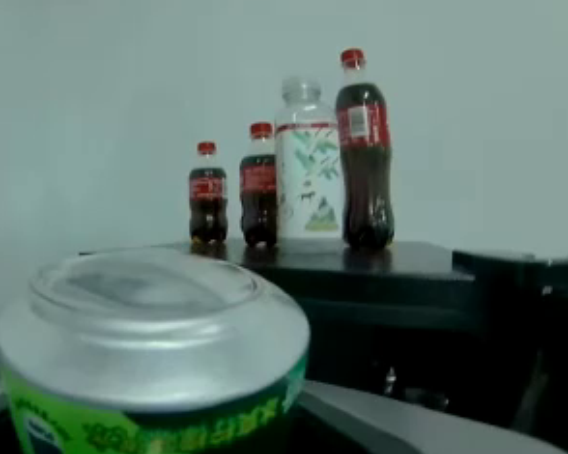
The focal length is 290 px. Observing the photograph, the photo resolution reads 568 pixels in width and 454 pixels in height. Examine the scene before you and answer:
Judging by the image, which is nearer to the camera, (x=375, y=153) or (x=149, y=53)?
(x=375, y=153)

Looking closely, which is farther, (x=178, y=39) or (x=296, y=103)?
(x=178, y=39)

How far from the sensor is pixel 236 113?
0.627m

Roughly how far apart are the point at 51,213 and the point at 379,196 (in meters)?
0.876

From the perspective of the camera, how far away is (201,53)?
0.632 meters

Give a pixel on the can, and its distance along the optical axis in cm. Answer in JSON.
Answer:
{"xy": [155, 406], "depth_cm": 5.0}

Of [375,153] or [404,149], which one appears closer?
[375,153]

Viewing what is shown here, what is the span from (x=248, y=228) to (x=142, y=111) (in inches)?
20.12

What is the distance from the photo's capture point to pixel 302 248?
289 millimetres

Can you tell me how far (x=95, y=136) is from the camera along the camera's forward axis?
684 mm

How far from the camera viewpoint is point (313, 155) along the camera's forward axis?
287mm

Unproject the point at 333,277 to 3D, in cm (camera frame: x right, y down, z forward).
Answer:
(3.2, 3.1, 19.7)

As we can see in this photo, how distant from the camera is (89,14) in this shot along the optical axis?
2.204ft

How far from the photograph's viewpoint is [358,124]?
346mm

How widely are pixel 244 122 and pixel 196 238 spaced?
311 millimetres

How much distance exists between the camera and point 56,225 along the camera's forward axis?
70.6cm

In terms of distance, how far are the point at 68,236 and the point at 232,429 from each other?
35.35 inches

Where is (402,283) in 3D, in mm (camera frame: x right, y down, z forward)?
(73, 33, 188)

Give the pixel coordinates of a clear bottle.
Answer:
(312, 176)
